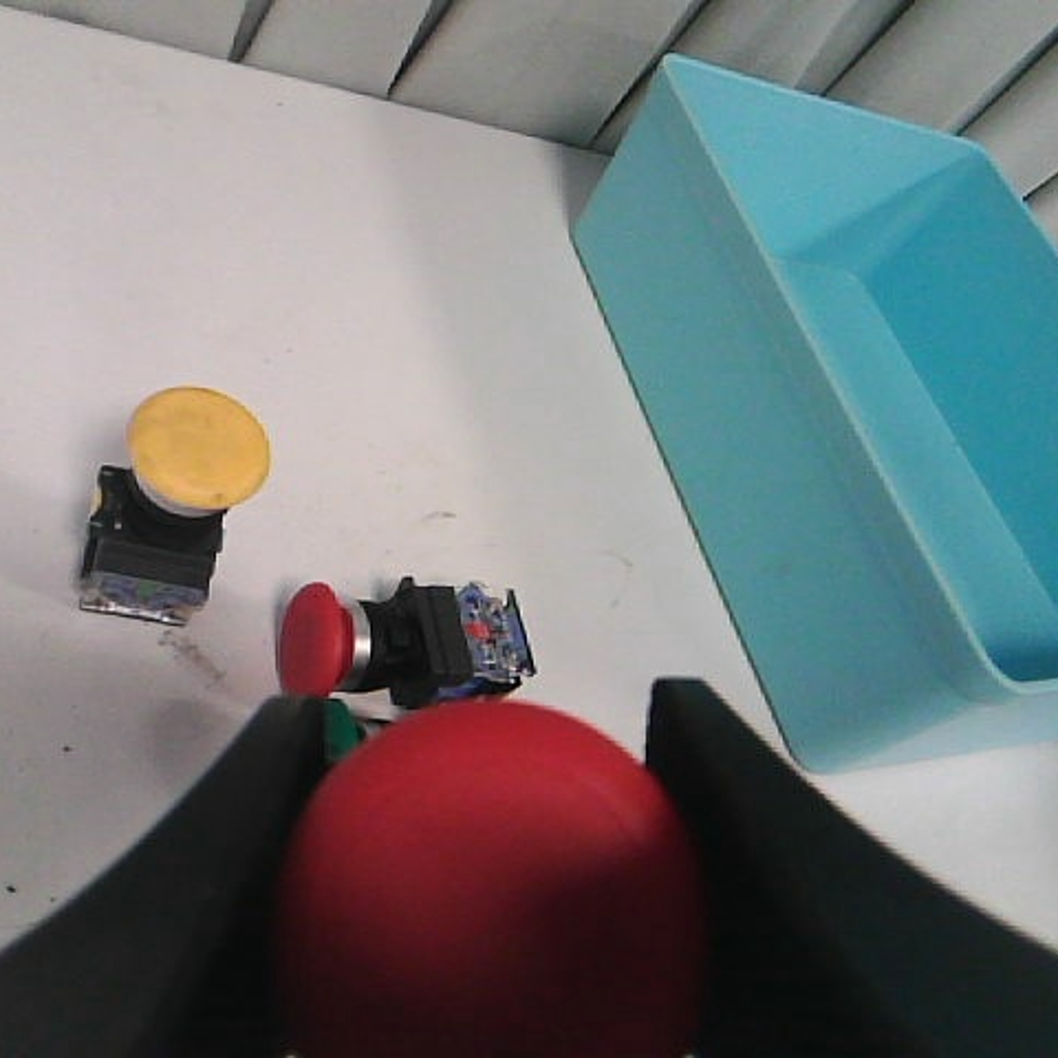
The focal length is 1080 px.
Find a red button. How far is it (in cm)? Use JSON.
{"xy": [486, 882], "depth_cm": 8.9}
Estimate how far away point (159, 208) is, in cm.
41.6
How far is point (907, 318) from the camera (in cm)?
60.5
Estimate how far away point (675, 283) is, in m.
0.46
